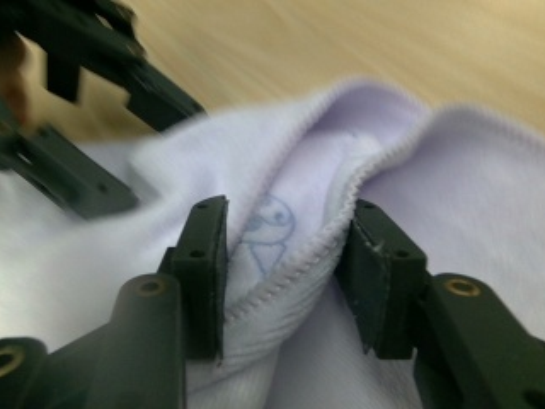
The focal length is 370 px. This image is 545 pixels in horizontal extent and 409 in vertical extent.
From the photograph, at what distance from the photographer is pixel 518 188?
111mm

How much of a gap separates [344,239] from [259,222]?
0.027 metres

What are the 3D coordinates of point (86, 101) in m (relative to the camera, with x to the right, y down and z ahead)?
(-0.120, -0.066, 0.229)

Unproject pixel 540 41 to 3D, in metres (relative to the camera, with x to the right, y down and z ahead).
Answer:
(0.113, -0.069, 0.163)

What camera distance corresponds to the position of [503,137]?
123 millimetres

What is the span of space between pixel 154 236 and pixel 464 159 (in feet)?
0.335

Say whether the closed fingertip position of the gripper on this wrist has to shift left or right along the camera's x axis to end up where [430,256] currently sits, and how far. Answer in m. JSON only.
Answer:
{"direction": "right", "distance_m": 0.042}

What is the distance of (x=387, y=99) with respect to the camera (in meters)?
0.136

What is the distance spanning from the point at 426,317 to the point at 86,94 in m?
0.240

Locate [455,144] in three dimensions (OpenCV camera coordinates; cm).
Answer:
(5.9, -2.0, 12.4)

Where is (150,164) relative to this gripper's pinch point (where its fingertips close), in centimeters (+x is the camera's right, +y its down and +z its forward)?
(-4.6, -2.1, 1.9)

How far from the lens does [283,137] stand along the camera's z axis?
12.2cm

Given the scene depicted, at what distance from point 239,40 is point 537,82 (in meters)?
0.149

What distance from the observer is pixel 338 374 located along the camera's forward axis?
0.095 m

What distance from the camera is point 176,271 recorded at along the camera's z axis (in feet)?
0.231

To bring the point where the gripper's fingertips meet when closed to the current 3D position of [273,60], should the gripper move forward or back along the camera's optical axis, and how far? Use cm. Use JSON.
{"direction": "forward", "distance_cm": 8.8}

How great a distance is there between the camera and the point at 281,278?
0.089 m

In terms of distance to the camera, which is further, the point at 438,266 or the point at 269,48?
the point at 269,48

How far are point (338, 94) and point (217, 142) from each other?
46mm

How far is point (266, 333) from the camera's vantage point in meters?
0.086

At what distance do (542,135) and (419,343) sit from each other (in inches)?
4.39

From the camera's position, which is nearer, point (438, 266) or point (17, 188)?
point (438, 266)

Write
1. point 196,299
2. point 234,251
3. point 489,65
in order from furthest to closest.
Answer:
1. point 489,65
2. point 234,251
3. point 196,299

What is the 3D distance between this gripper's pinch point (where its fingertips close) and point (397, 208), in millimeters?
38

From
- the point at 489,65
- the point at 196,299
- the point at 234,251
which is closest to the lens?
the point at 196,299

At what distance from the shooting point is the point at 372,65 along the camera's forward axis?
7.12 inches

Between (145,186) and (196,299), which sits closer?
(196,299)
